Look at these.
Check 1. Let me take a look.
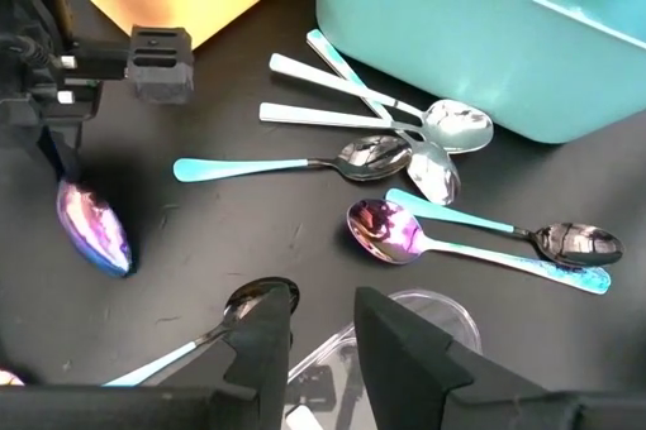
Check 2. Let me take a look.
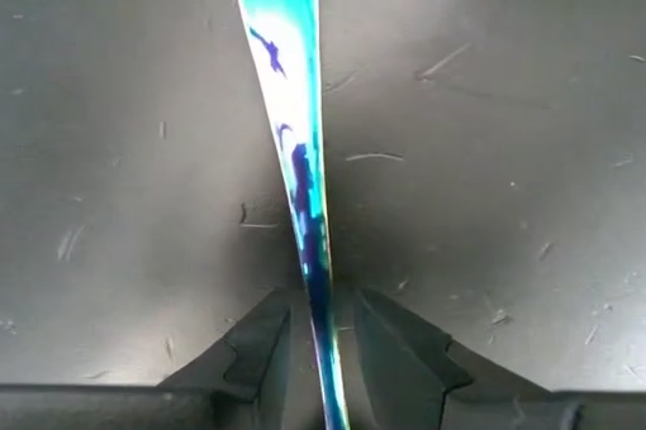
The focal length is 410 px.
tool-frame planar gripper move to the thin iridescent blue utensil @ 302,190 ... left: 0 inches, then up: 1 inch
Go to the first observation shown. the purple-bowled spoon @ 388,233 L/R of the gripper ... right
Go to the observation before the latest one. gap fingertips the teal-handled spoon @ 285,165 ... 8 inches
